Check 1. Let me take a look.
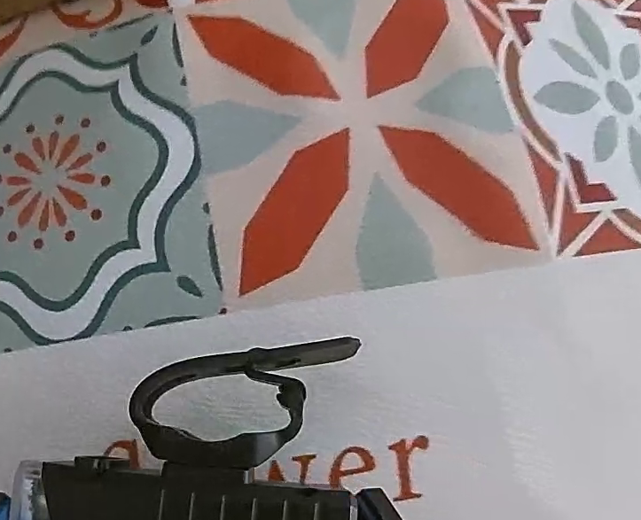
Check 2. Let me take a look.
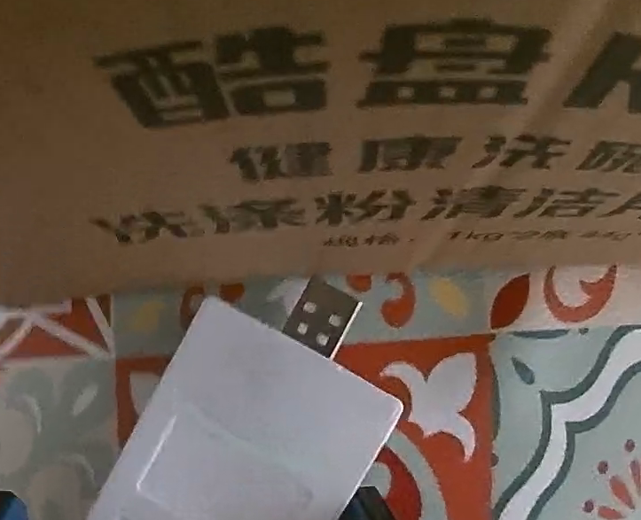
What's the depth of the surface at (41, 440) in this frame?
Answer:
0.122 m
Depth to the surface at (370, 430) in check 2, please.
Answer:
0.106 m
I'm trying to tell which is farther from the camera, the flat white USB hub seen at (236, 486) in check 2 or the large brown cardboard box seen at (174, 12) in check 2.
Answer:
the flat white USB hub
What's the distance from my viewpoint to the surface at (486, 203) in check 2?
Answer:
0.075 m
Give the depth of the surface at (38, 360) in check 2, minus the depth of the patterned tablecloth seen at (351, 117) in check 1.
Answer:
-0.024 m
